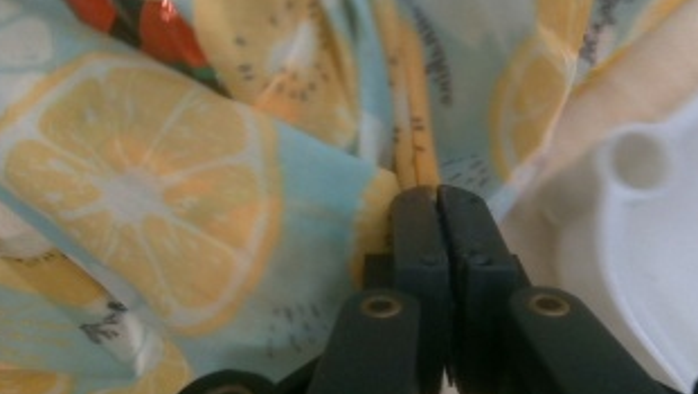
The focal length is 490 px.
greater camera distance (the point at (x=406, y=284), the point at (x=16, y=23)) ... the point at (x=16, y=23)
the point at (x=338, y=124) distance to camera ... 108 millimeters
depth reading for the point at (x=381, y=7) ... 104 millimeters
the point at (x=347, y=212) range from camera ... 101 millimeters
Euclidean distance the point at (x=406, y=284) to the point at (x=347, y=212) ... 28 millimeters
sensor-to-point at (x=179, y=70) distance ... 110 millimeters
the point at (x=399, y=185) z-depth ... 106 millimeters
